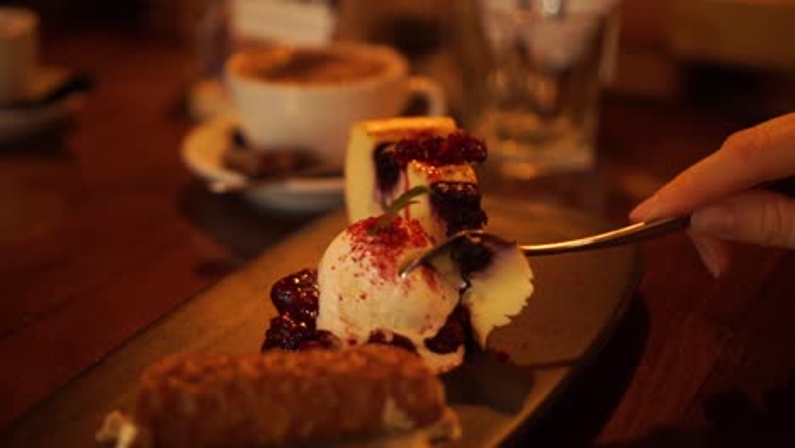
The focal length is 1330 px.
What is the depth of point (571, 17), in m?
0.710
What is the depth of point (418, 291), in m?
0.505
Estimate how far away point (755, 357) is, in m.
0.539
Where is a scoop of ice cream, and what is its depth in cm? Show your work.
Pixel: (384, 292)
Edges: (332, 241), (461, 357)
Size in the image = sqrt((461 - 332)^2 + (357 - 241)^2) = 173 px
True size: about 6.6 cm
Distance from the camera = focal length * true size / size in the image = 1330 * 6.6 / 173 = 50.7 cm
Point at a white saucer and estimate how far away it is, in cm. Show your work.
Pixel: (270, 196)
Edges: (184, 140), (338, 206)
Size in the image = sqrt((338 - 184)^2 + (206 - 140)^2) = 168 px
True size: about 8.6 cm
Distance from the camera = focal length * true size / size in the image = 1330 * 8.6 / 168 = 68.1 cm
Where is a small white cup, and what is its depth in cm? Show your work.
Pixel: (323, 102)
Edges: (238, 111), (440, 89)
Size in the image = sqrt((440 - 238)^2 + (111 - 89)^2) = 203 px
True size: about 10.5 cm
Distance from the camera = focal length * true size / size in the image = 1330 * 10.5 / 203 = 68.8 cm
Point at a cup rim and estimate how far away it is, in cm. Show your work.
Pixel: (360, 84)
Edges: (225, 72), (406, 65)
Size in the image = sqrt((406 - 225)^2 + (72 - 65)^2) = 181 px
True size: about 9.8 cm
Distance from the camera = focal length * true size / size in the image = 1330 * 9.8 / 181 = 72.0 cm
